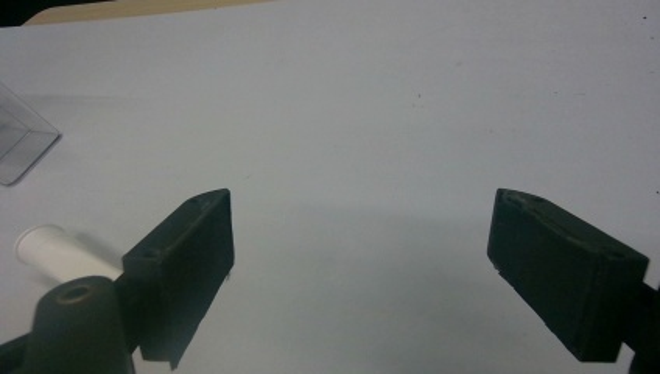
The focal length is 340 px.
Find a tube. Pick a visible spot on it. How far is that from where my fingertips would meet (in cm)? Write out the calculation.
Where the fingertips would meet: at (356, 206), depth ≈ 11.2 cm
Tube: at (47, 248), depth ≈ 19.0 cm
Ahead = object depth - fingertip depth = 19.0 - 11.2 = 7.8 cm
Right of the fingertips ≈ -16.9 cm
Down from the fingertips ≈ 2.9 cm
Distance = sqrt(ahead^2 + right^2 + down^2) = sqrt(7.8^2 + (-16.9)^2 + 2.9^2) = 18.8 cm
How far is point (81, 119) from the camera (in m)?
0.31
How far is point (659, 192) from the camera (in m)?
0.16
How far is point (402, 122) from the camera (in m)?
0.22
